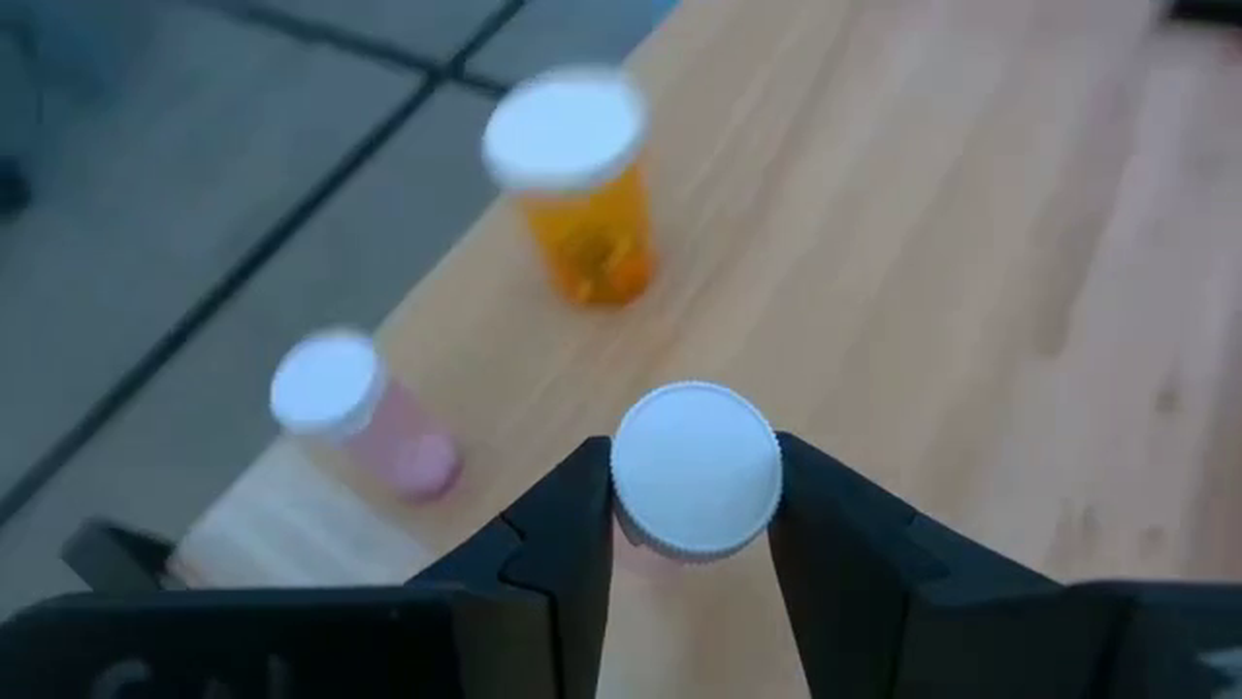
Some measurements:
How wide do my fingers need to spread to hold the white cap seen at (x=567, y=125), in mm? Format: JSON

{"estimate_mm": 46}

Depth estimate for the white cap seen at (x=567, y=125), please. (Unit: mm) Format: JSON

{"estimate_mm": 177}

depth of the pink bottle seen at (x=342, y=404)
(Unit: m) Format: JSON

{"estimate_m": 0.147}

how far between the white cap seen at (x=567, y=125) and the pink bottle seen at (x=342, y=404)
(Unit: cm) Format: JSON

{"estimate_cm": 9.6}

